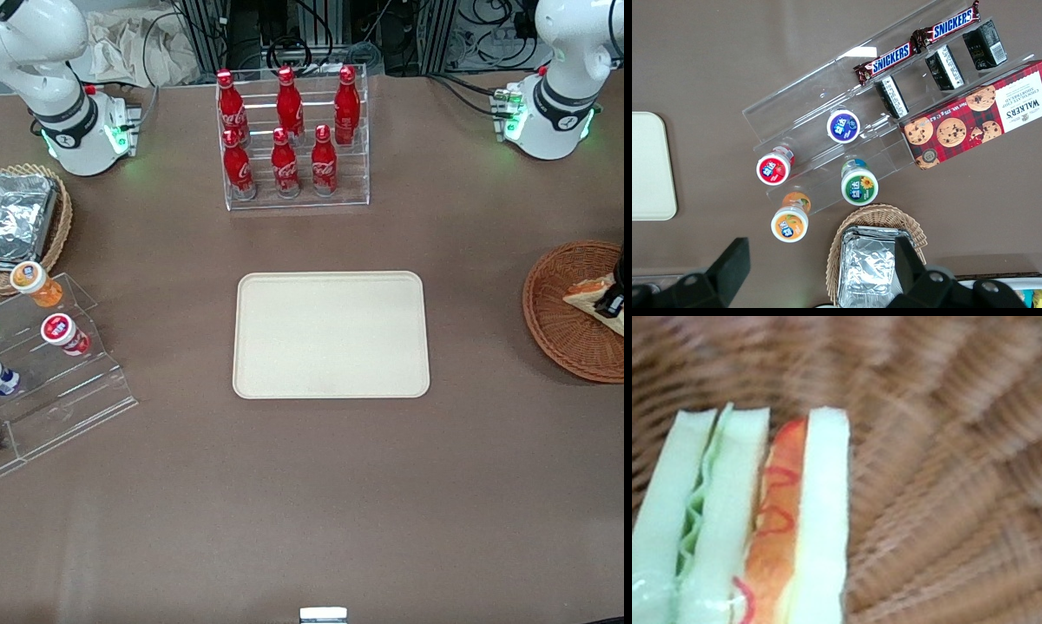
- What's the depth to the spot at pixel x=1003, y=579, in cm? A rough figure will do. Write numbers in words.
- twenty-one centimetres
- Camera distance of the spot at pixel x=762, y=538, in cm? A rough figure will do. Write numbers in words.
- fourteen centimetres
- How long would a straight line from the spot at pixel x=732, y=339 to the spot at pixel x=651, y=396 be, in cm? A rough figure will do. Write numbers in words.
- three centimetres
- So how far away from us is the spot at pixel x=728, y=536 in this picture, in cm? A rough figure will do. Write numbers in words.
- fourteen centimetres
- Tell me which of the spot at pixel x=651, y=396 and the spot at pixel x=761, y=564 sits nearer to the lens.
- the spot at pixel x=761, y=564
